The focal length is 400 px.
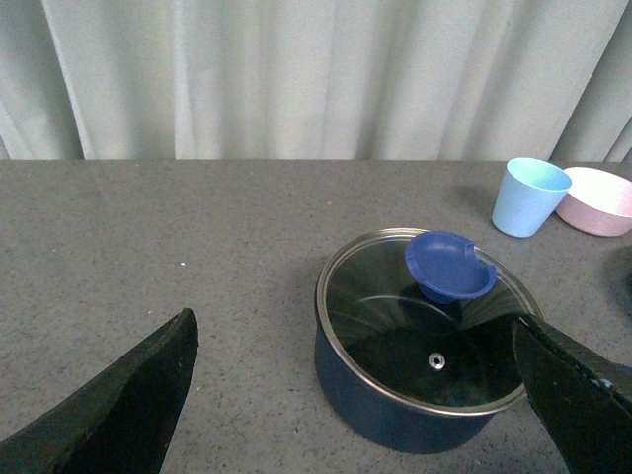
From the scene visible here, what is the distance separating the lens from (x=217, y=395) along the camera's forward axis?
314 mm

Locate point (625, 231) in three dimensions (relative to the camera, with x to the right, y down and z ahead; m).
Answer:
(0.417, -0.016, 0.524)

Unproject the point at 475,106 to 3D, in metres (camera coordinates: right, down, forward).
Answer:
(0.261, -0.223, 0.639)

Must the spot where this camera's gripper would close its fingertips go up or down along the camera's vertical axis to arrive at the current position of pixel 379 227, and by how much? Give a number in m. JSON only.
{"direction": "up", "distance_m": 0.041}

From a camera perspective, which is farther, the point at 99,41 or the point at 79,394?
the point at 99,41

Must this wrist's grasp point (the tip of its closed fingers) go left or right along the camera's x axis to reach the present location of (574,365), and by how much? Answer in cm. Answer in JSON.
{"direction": "right", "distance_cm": 4.3}

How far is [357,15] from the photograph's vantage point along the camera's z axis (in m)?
0.499

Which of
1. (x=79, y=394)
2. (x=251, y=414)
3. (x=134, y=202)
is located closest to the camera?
(x=79, y=394)

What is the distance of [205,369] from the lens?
330 millimetres

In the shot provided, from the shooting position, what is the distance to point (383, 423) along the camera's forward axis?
0.263 meters

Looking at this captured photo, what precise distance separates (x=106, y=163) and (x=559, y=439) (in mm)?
633

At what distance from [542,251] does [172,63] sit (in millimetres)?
530

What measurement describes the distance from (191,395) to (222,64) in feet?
1.364

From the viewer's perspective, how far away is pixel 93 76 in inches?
19.38

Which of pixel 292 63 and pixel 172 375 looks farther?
pixel 292 63

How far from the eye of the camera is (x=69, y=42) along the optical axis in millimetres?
457

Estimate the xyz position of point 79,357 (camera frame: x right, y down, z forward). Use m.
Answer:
(-0.200, 0.097, 0.332)

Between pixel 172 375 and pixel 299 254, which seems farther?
pixel 299 254

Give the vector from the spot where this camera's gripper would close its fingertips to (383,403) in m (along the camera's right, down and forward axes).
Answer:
(0.034, 0.079, 0.144)

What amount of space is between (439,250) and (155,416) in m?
0.234

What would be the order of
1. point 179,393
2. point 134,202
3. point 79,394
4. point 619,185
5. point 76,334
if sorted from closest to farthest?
point 79,394 < point 179,393 < point 76,334 < point 134,202 < point 619,185

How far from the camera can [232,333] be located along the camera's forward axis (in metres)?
0.362

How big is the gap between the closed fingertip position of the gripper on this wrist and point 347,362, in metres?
0.159

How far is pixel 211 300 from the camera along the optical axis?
0.391 m

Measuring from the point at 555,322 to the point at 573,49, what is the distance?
0.424m

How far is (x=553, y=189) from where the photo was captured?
0.495m

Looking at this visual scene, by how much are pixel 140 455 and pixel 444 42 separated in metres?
0.590
